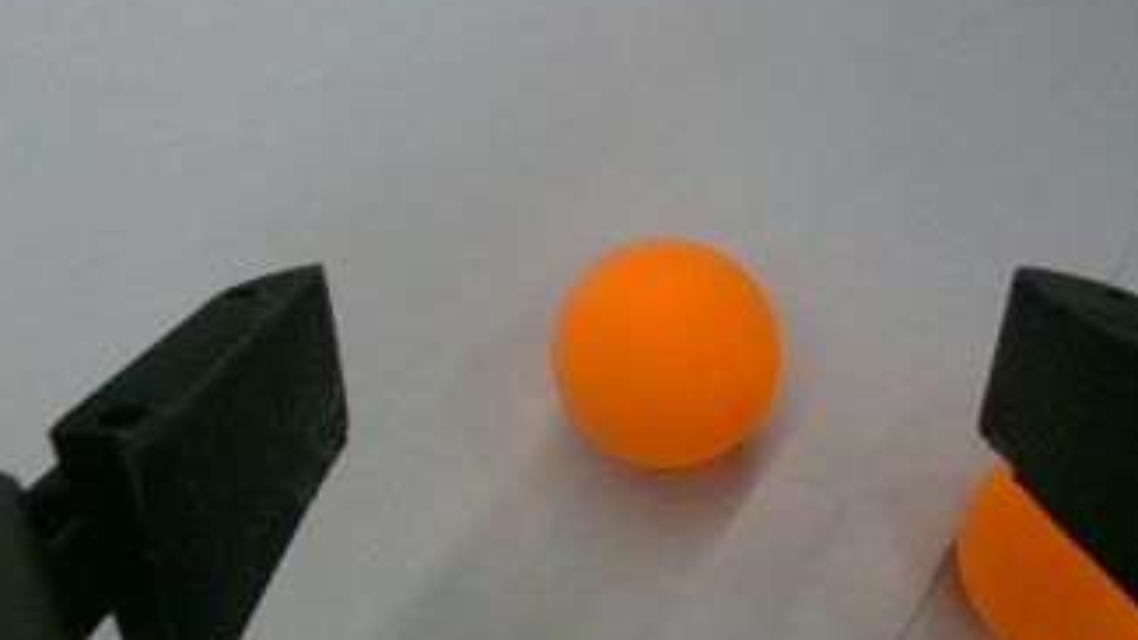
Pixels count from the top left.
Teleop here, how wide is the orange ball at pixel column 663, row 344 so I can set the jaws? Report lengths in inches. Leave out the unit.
1.5

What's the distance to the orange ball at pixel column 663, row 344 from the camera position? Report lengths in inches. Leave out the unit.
4.6

